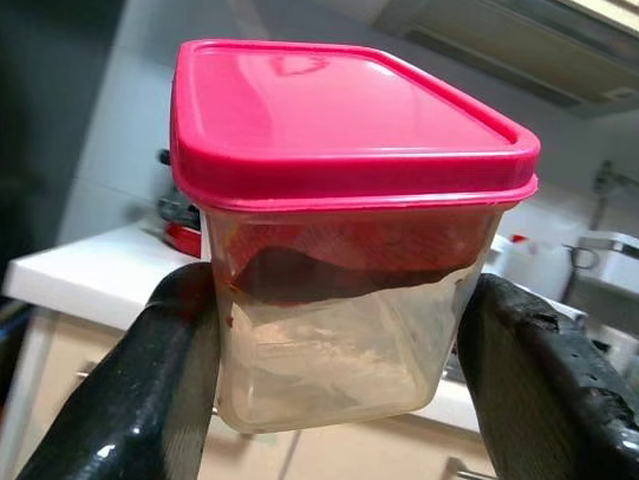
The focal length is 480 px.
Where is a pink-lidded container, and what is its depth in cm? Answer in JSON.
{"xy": [336, 242], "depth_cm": 7.5}
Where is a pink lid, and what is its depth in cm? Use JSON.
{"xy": [343, 120], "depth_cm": 8.2}
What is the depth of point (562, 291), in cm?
94.6
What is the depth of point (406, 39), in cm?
99.2
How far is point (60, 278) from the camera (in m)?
0.46
